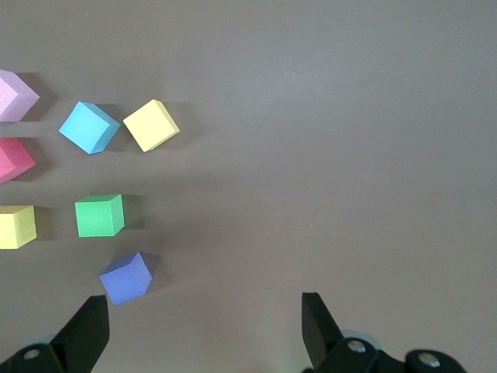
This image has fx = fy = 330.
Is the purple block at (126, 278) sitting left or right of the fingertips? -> Left.
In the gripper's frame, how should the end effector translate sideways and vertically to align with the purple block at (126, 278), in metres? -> Left: 0.16 metres; down: 0.16 metres.
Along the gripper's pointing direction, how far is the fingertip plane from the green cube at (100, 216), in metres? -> Approx. 0.38 metres.
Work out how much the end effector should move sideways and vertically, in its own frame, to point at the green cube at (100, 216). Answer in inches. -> Left: 8 inches; down: 2 inches.
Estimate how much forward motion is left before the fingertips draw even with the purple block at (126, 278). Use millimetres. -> Approx. 387 millimetres.
